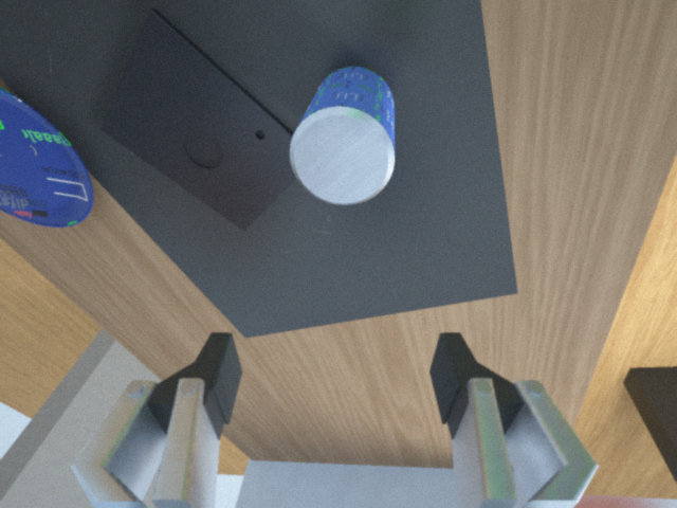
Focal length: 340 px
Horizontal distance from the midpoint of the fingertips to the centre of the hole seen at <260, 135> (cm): 11 centimetres
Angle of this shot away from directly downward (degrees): 42 degrees
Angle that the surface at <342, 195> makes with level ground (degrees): 0 degrees
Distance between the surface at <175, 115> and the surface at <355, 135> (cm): 21 centimetres
